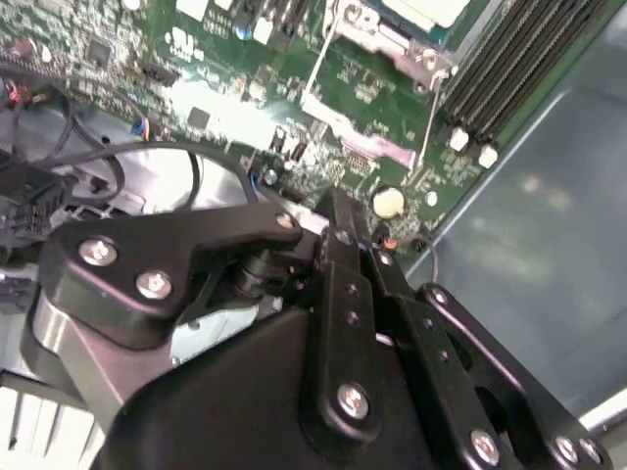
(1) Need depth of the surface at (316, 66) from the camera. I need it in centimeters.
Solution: Relative to the camera, the surface at (316, 66) sits at a depth of 20.6 centimeters.
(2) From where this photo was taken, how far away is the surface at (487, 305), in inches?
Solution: The distance between the lens and the surface at (487, 305) is 7.4 inches.
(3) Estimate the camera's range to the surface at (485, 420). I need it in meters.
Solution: Along the camera's viewing axis, the surface at (485, 420) is 0.072 meters out.
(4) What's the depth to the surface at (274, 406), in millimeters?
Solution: From the viewpoint of this photo, the surface at (274, 406) is 62 millimeters away.
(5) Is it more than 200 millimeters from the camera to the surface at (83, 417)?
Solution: Yes
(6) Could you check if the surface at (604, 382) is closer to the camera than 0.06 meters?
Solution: No
